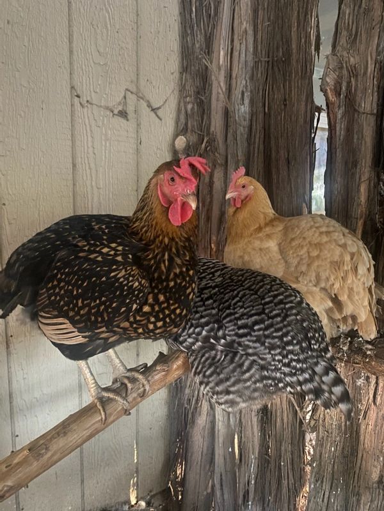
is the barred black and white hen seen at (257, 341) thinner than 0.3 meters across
Yes

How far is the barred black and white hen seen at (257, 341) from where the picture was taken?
Around 69.9 centimeters

